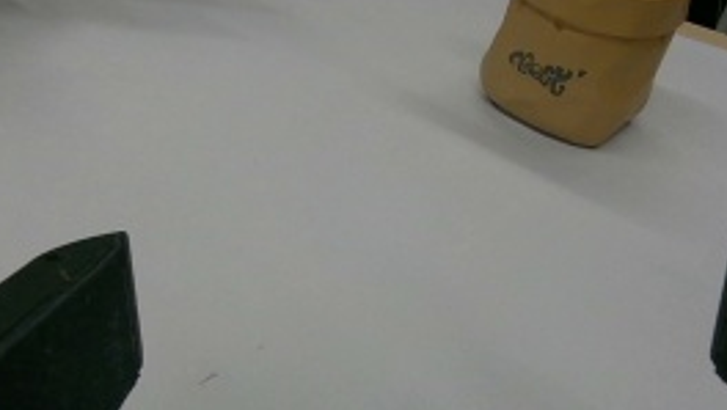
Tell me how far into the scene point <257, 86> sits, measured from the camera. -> ~318 millimeters
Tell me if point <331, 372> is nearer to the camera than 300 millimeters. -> Yep
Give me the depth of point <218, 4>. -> ~394 millimeters
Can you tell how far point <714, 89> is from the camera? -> ~350 millimeters
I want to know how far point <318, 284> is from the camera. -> ~216 millimeters
